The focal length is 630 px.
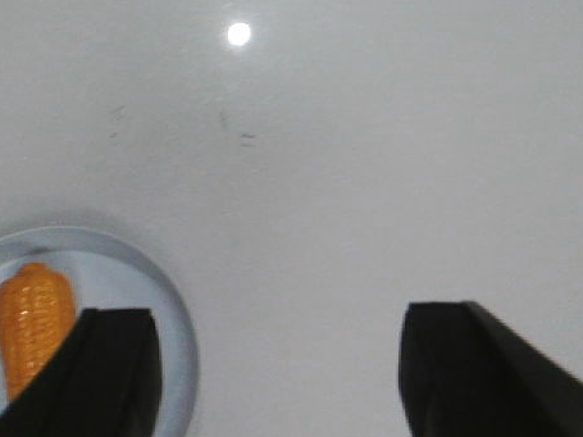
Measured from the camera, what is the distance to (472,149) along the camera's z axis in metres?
0.447

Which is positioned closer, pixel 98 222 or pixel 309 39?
pixel 98 222

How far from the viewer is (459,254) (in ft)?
1.419

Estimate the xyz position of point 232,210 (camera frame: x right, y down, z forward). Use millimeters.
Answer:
(-39, -5, 420)

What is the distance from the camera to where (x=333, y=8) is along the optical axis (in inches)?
17.93

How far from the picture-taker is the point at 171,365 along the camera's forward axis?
0.398 meters

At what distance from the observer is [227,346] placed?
405 mm

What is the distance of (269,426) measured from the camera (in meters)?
0.399

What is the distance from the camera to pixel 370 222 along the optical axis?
42.9 centimetres

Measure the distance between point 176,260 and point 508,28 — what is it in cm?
29.4

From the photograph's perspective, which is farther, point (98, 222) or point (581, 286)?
point (581, 286)

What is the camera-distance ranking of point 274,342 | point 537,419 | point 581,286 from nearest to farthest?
point 537,419 → point 274,342 → point 581,286

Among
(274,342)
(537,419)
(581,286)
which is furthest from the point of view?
(581,286)

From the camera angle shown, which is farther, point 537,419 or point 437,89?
point 437,89

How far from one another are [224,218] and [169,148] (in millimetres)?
61

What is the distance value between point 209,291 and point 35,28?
22.0 cm

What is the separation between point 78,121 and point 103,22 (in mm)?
75

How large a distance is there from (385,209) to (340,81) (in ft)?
0.317

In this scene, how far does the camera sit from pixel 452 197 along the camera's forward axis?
43.9 centimetres

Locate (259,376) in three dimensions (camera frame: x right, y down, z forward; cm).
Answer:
(-2.0, 9.9, 40.4)

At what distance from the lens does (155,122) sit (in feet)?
1.397

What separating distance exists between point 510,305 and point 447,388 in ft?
1.177

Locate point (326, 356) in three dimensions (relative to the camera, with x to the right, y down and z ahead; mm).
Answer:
(22, 88, 410)
